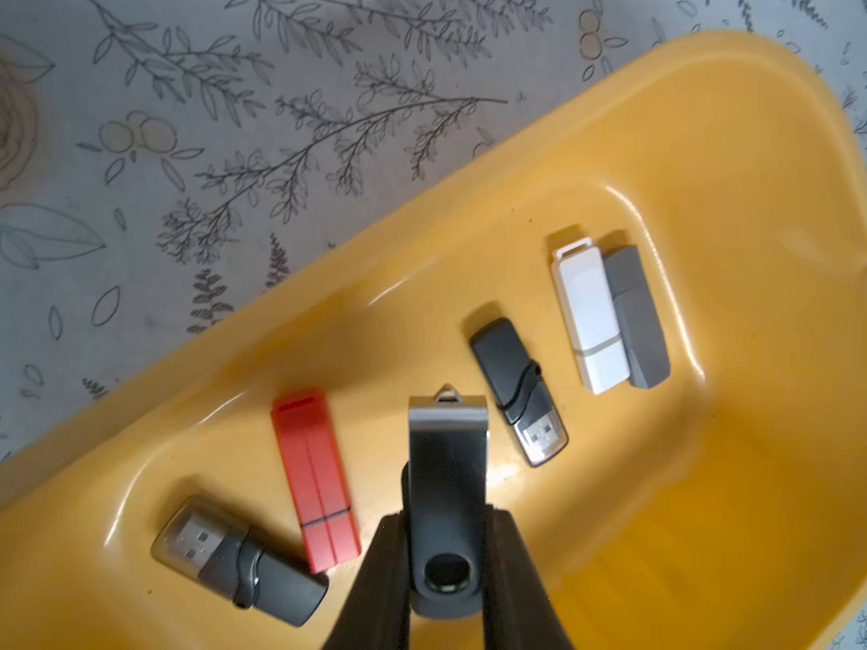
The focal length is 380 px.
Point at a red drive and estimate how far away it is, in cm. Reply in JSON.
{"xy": [302, 428], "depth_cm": 12.0}
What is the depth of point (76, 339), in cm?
11.0
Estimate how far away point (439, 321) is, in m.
0.136
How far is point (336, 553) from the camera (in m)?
0.128
